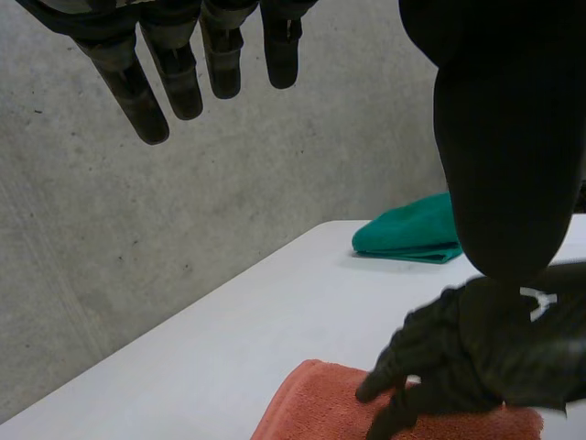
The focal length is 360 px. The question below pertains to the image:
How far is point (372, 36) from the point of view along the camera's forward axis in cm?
124.1

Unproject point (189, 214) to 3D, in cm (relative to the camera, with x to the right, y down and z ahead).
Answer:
(-22.0, -1.7, 75.4)

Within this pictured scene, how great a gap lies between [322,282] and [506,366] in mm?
489

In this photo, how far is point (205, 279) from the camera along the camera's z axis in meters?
0.782

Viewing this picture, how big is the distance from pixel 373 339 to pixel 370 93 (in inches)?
38.91

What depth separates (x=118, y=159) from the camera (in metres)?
0.657

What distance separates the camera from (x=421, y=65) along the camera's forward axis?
4.925ft

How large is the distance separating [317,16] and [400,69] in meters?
0.480

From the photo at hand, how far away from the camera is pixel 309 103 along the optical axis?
101.7cm

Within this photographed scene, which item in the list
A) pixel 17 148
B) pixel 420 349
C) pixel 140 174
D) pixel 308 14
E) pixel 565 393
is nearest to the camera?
pixel 565 393

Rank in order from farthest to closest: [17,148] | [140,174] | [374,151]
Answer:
[374,151] > [140,174] > [17,148]

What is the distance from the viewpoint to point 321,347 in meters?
0.475

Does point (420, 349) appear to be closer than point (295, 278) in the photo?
Yes

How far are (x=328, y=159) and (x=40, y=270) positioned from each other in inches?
30.01

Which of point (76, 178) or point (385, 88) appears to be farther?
point (385, 88)

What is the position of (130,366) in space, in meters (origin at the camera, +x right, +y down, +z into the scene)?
(-0.266, 0.233, 0.582)

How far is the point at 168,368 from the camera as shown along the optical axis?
0.539 m

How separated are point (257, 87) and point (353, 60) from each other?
17.41 inches

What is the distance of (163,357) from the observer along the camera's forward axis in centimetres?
57.4

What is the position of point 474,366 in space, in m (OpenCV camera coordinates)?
(0.097, 0.077, 0.191)

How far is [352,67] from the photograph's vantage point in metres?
1.160

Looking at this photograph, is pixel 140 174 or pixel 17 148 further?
pixel 140 174

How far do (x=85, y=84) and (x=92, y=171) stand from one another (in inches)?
5.94
